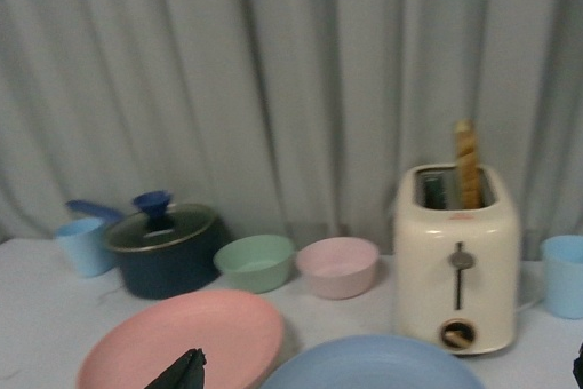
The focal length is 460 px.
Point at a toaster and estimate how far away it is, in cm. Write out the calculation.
Pixel: (456, 254)
Endpoints: (394, 259), (519, 259)
Size in the image = 519 - 394 = 125 px
Real size ≈ 12.7 cm
Depth = focal length × real size / size in the image = 460 × 12.7 / 125 = 46.7 cm
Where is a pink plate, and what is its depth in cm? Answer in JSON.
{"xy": [233, 324], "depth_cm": 59.0}
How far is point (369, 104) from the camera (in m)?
0.59
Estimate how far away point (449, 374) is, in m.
0.46
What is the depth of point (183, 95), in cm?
66.5
